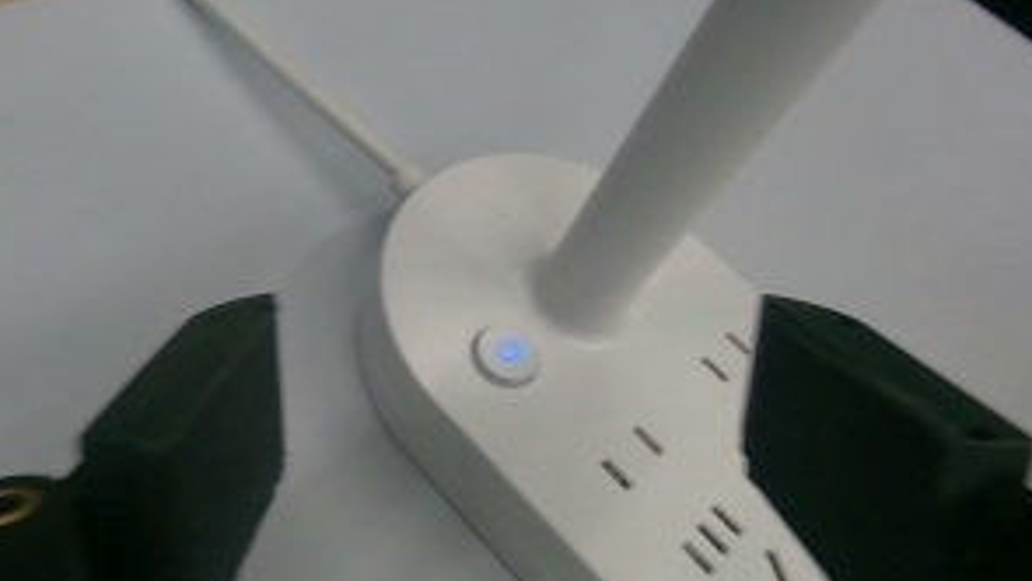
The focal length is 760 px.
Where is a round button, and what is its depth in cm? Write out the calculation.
Position in the image: (505, 358)
Endpoints: (480, 331), (529, 381)
Apparent size = √((529 - 480)² + (381 - 331)²) = 70 px
Physical size ≈ 1.6 cm
Distance = focal length · physical size / apparent size = 760 · 1.6 / 70 = 17.4 cm
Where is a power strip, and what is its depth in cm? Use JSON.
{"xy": [568, 432], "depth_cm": 17.1}
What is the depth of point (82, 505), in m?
0.066
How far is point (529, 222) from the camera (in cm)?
20.2
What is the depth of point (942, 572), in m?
0.069
